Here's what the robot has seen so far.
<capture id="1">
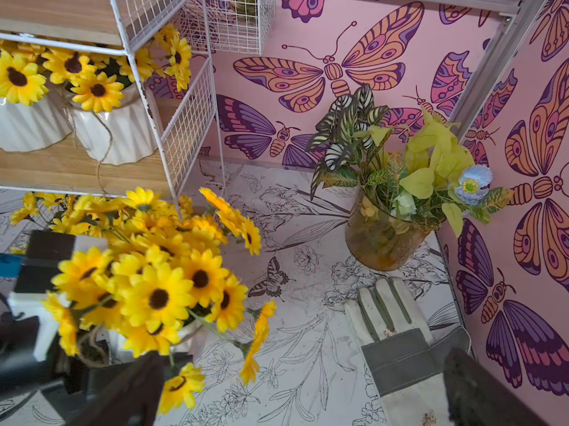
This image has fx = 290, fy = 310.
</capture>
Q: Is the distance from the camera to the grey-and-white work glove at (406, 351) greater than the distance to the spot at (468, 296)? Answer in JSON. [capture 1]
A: {"answer": false}
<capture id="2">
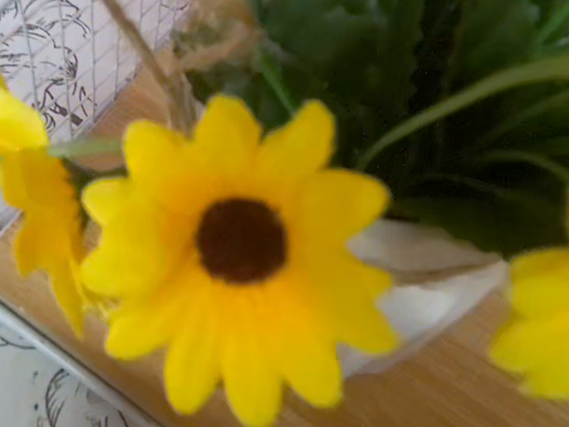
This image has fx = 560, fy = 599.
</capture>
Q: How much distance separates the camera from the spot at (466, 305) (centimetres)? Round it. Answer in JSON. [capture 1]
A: {"answer_cm": 56}
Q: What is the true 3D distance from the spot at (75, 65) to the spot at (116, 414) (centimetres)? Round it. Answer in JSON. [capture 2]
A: {"answer_cm": 13}
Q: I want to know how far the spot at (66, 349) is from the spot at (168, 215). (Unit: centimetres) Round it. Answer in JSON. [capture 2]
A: {"answer_cm": 12}
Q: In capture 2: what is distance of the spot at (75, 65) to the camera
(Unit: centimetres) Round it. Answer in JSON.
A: {"answer_cm": 22}
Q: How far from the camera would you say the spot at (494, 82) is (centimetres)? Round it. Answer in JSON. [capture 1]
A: {"answer_cm": 53}
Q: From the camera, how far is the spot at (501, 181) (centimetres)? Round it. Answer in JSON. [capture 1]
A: {"answer_cm": 49}
